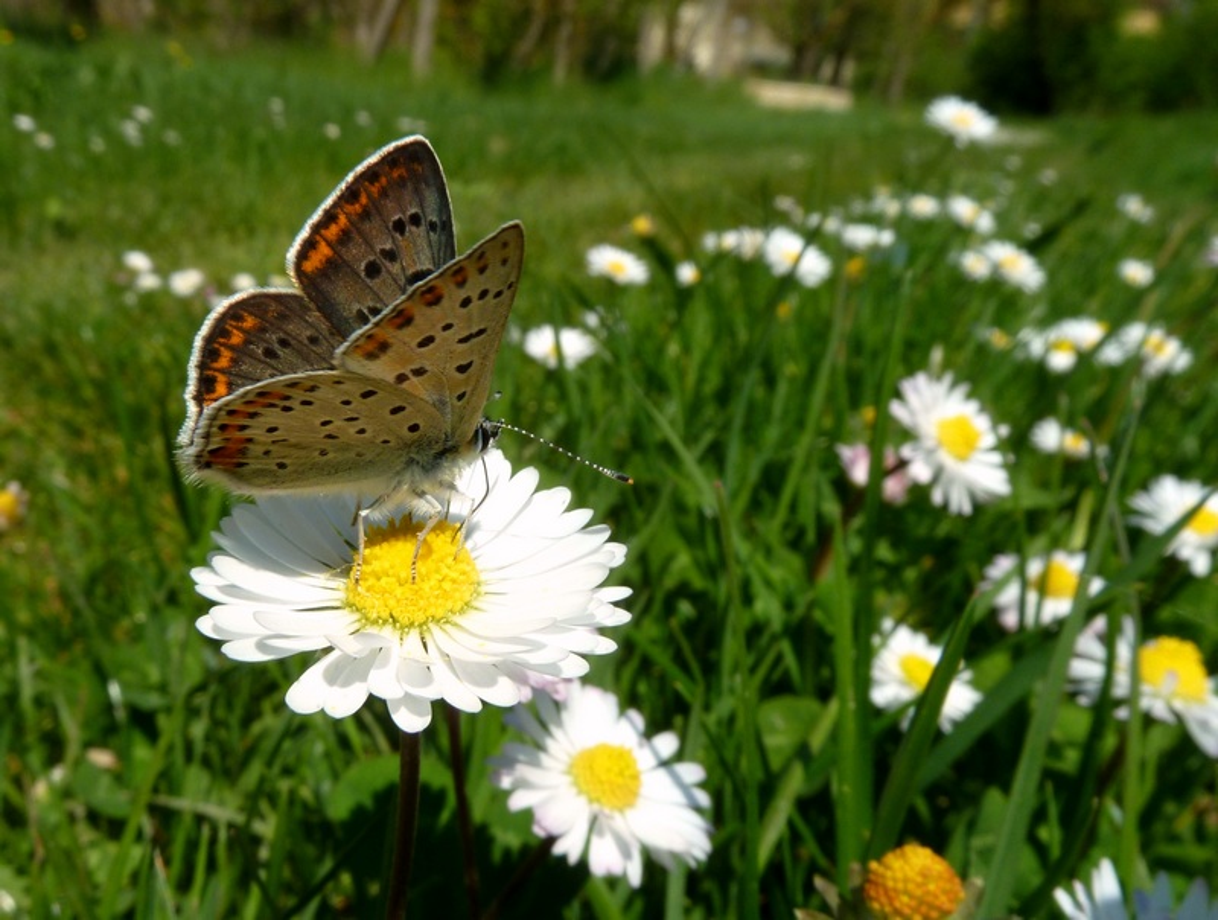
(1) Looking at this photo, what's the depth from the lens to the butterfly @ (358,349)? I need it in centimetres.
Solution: around 7.6 centimetres
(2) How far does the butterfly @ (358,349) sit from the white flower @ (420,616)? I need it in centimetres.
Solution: around 1.5 centimetres
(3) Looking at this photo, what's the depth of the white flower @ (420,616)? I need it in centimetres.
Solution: around 7.6 centimetres
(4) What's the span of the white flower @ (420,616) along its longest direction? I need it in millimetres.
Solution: around 23 millimetres
